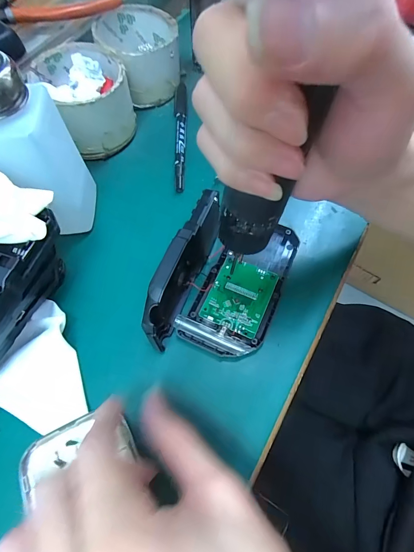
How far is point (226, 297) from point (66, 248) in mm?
141

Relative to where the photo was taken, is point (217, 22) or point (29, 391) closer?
point (217, 22)

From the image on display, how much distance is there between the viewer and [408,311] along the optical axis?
3.317 feet

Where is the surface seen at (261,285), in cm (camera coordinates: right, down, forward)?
(4.2, 0.7, 24.3)

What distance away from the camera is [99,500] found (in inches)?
4.46

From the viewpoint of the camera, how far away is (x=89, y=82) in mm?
284

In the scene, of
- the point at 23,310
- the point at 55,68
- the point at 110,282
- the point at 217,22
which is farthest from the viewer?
the point at 55,68

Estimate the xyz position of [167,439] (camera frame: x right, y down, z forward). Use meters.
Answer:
(-0.020, 0.083, 0.162)

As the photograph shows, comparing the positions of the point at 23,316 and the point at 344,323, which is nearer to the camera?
the point at 23,316

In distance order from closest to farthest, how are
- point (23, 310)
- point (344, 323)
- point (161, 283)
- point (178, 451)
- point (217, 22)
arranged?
1. point (217, 22)
2. point (178, 451)
3. point (161, 283)
4. point (23, 310)
5. point (344, 323)

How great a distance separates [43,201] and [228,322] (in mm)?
145

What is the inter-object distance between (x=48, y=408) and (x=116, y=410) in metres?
0.087

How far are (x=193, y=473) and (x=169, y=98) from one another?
1.122 ft

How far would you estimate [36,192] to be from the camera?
194 millimetres

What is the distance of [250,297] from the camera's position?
0.789ft

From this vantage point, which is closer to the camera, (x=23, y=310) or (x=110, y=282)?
(x=23, y=310)

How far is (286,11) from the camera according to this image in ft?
0.272

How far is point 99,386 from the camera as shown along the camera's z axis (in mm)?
225

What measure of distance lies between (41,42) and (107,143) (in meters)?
0.120

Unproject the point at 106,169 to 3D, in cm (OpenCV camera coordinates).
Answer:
(-9.7, -10.4, 30.9)

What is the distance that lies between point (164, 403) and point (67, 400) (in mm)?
79

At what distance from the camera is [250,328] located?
230 millimetres

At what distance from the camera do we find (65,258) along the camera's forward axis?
26.4 centimetres
